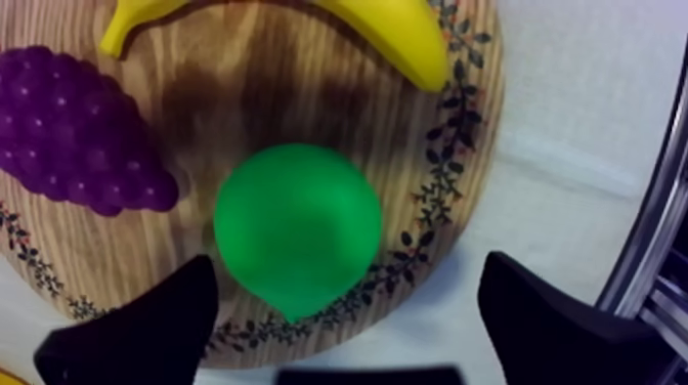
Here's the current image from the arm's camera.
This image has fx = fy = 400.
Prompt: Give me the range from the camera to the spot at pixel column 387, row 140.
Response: 0.193 m.

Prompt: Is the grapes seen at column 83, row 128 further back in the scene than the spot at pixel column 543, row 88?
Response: No.

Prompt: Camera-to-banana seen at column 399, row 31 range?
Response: 0.148 m.

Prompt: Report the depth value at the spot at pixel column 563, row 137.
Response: 0.199 m.

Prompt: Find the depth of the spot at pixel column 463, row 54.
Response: 0.175 m.

